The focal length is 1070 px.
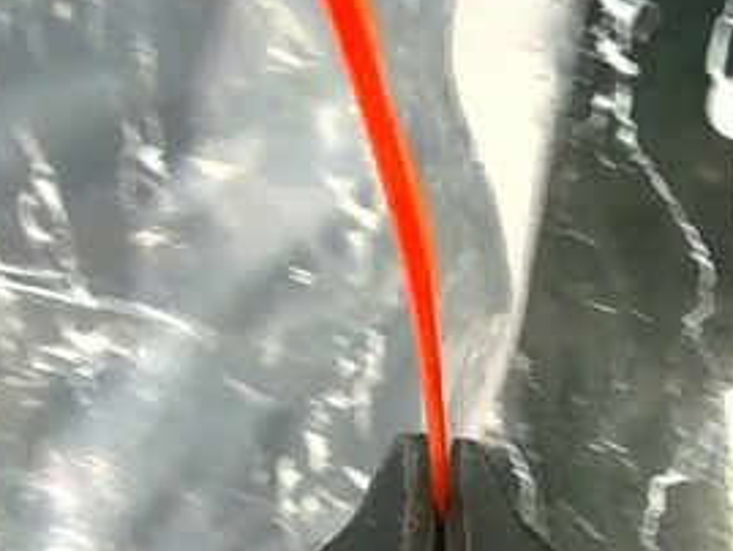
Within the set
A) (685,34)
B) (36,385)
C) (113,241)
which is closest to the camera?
(685,34)

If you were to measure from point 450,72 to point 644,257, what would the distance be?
0.260ft

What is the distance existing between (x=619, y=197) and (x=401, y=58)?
0.082m

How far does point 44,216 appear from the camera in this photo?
1.458ft

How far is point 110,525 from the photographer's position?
45.1 centimetres

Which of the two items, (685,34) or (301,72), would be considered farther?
(301,72)

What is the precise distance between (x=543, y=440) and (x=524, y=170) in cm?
7.9

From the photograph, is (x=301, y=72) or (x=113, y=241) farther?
(x=113, y=241)

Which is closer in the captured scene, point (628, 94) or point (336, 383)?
point (628, 94)

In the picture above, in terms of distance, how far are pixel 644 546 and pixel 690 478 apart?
0.026 metres

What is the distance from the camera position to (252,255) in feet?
1.224

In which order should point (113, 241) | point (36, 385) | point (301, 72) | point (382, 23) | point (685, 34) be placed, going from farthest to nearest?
point (36, 385) > point (113, 241) > point (301, 72) > point (382, 23) > point (685, 34)

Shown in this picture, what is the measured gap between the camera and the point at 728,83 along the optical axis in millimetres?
260

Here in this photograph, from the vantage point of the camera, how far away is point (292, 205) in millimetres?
357

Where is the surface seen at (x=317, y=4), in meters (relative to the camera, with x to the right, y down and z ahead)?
(-0.015, -0.084, 0.338)

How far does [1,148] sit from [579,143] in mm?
268

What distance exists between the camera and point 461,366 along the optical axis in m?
0.325

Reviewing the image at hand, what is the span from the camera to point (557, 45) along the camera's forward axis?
0.946ft

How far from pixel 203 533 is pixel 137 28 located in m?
0.190

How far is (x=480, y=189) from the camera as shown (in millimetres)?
311

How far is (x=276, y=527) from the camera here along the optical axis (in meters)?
0.388

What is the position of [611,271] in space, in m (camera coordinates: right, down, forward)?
(0.067, -0.001, 0.288)

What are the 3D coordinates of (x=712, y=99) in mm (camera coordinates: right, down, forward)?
(87, -44, 263)
